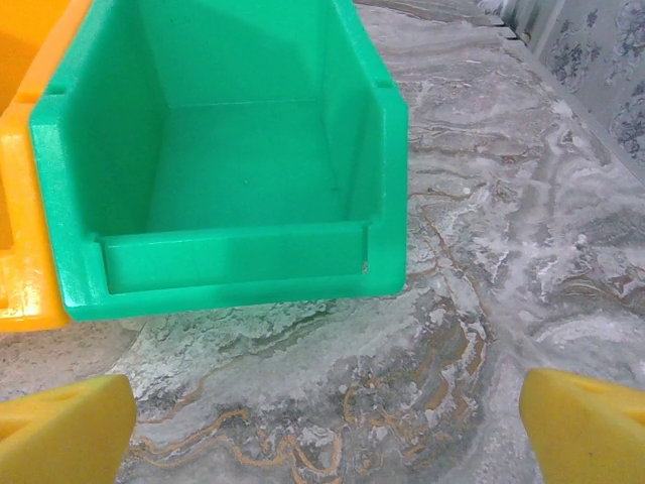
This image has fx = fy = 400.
To drop the yellow-orange bin at <20, 202> out of the shot soonest, which way should the camera pan, right or left? Answer: Right.
If this photo were flipped vertically, which side would the yellow-orange bin at <20, 202> be on, right or left? Answer: Left.
